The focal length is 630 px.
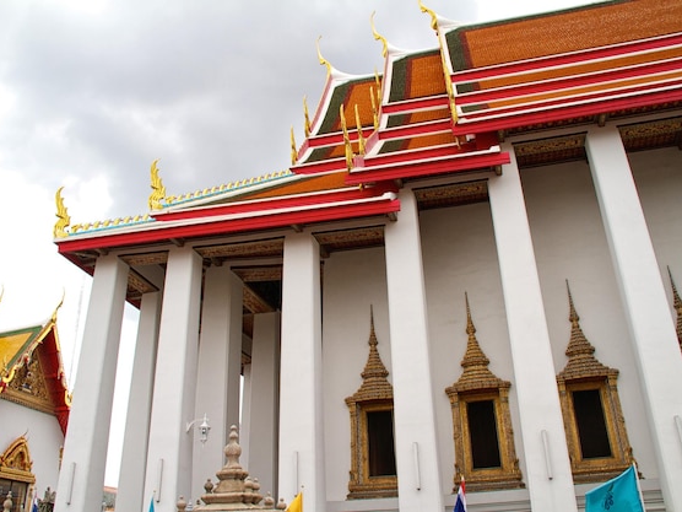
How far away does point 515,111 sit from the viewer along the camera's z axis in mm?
8735

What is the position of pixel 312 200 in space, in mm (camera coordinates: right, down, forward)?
(-429, -821, 9328)

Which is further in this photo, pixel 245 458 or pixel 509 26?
pixel 509 26

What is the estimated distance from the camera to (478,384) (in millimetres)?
8781

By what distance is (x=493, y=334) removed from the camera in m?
9.15

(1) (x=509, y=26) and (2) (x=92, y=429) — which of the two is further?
(1) (x=509, y=26)

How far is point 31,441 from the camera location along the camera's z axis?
13.6 meters

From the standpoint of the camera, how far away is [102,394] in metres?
8.98

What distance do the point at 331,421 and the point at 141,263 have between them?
3959 millimetres

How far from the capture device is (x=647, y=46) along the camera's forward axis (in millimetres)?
10493

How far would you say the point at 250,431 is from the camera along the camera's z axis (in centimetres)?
1127

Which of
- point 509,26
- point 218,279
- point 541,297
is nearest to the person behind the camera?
point 541,297

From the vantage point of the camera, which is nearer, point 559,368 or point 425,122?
point 559,368

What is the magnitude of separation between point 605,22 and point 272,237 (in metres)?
7.80

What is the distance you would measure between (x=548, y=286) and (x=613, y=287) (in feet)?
2.83

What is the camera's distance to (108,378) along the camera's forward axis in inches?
361

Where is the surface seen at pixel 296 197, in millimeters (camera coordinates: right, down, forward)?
(-672, -882, 9398)

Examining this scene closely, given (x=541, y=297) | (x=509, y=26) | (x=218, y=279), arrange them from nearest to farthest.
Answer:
1. (x=541, y=297)
2. (x=218, y=279)
3. (x=509, y=26)

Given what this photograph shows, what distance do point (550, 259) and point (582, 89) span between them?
266 cm

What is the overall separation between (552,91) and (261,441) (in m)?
7.59

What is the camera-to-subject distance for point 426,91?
41.1 feet

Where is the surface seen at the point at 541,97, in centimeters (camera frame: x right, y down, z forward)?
(309, -244, 968)

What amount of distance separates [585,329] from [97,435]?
22.7 ft
